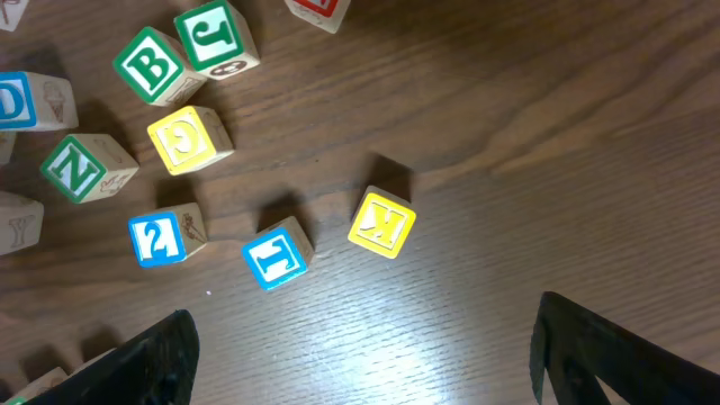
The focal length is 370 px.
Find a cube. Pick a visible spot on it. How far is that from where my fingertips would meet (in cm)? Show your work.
Where the fingertips would meet: at (355, 334), depth ~ 9.5 cm
Cube: at (384, 221), depth ~ 20.4 cm
Forward = object depth - fingertip depth = 20.4 - 9.5 = 10.9 cm
Right of the fingertips ~ 1.6 cm
Down from the fingertips ~ -2.4 cm
Distance = sqrt(forward**2 + right**2 + down**2) = sqrt(10.9**2 + 1.6**2 + (-2.4)**2) = 11.3 cm
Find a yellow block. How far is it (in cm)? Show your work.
Location: (186, 135)
Edges: (159, 154), (221, 124)
Size in pixels = sqrt((221 - 159)**2 + (154 - 124)**2) = 69 px
Real size ~ 3.9 cm
Distance from the camera = focal length * real size / size in pixels = 370 * 3.9 / 69 = 20.9 cm
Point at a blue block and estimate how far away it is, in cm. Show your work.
Location: (155, 235)
Edges: (151, 214), (163, 264)
Size in pixels = sqrt((163 - 151)**2 + (264 - 214)**2) = 51 px
Real size ~ 3.0 cm
Distance from the camera = focal length * real size / size in pixels = 370 * 3.0 / 51 = 21.8 cm
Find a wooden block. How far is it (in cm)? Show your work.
Location: (88, 168)
Edges: (63, 192), (115, 140)
Size in pixels = sqrt((115 - 63)**2 + (192 - 140)**2) = 74 px
Real size ~ 4.1 cm
Distance from the camera = focal length * real size / size in pixels = 370 * 4.1 / 74 = 20.5 cm
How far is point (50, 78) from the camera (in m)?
0.212
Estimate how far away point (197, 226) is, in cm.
22.9
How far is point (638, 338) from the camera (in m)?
0.068
